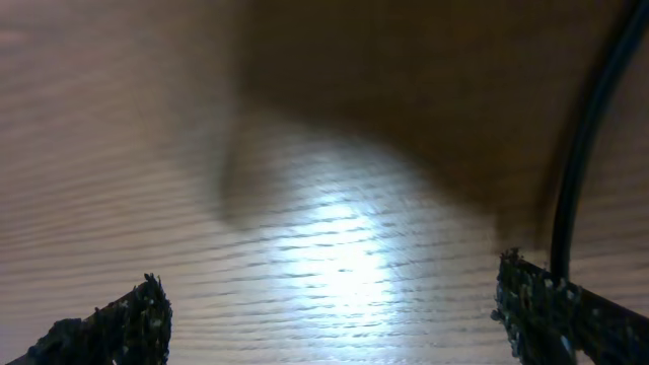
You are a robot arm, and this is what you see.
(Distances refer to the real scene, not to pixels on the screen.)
**Give an estimate of the distance between point (408, 150) and point (364, 79).**
25 mm

**Is point (408, 150) less than 200 mm from the camera?**
Yes

**Please determine how far apart point (329, 22) and point (338, 183) are.**
49 mm

**how far away is point (58, 59) from point (237, 224)**
84 mm

**From where the camera is, is point (363, 316) the more distant one compared to point (364, 79)?**
Yes

